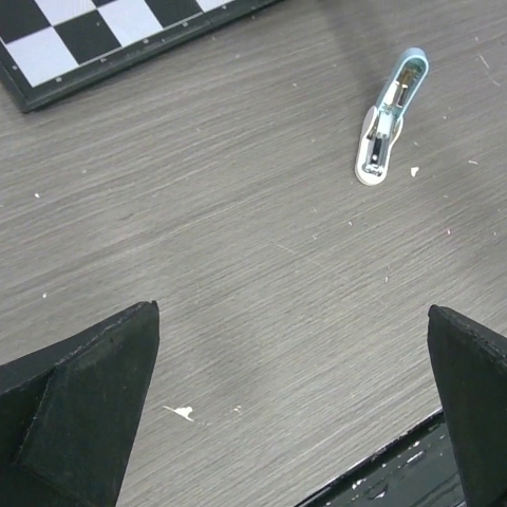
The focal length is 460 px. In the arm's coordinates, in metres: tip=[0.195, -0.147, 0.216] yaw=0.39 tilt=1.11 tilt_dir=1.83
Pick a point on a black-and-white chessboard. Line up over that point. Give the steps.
Black-and-white chessboard: pixel (55, 44)
Spot straight below the gripper: (224, 338)
Offset right in the picture ~ -0.134 m
Offset up in the picture ~ 0.206 m
Picture right, in the arm's axes = (cos(yaw), sin(yaw)) = (cos(0.39), sin(0.39)) = (0.925, 0.380)
Picture up, in the arm's axes = (-sin(yaw), cos(yaw)) = (-0.380, 0.925)
Move = offset right * picture right + offset up * picture up = -0.134 * (0.925, 0.380) + 0.206 * (-0.380, 0.925) = (-0.202, 0.140) m
New position = tip + move = (0.195, -0.147) + (-0.202, 0.140) = (-0.007, -0.007) m
Distance to move = sqrt((-0.202)**2 + 0.140**2) = 0.246 m
Already lined up (within 0.02 m)? 0.246 >= 0.02, so no
